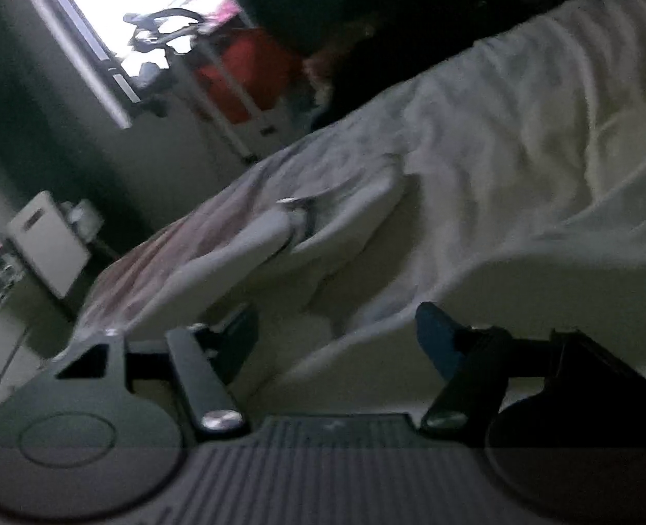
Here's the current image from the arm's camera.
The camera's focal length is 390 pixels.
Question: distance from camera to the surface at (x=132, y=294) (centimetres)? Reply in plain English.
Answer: The depth of the surface at (x=132, y=294) is 50.2 centimetres.

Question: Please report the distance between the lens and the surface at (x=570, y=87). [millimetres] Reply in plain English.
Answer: Measured from the camera, the surface at (x=570, y=87) is 291 millimetres away.

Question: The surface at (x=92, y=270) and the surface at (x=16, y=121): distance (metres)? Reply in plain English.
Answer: Between the surface at (x=92, y=270) and the surface at (x=16, y=121), the distance is 0.931 metres.

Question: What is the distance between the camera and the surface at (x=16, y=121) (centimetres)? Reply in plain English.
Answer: From the viewpoint of this photo, the surface at (x=16, y=121) is 145.1 centimetres away.

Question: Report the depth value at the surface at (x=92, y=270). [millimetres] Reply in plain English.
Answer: The depth of the surface at (x=92, y=270) is 1652 millimetres.

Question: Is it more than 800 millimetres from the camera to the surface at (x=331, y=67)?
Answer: yes

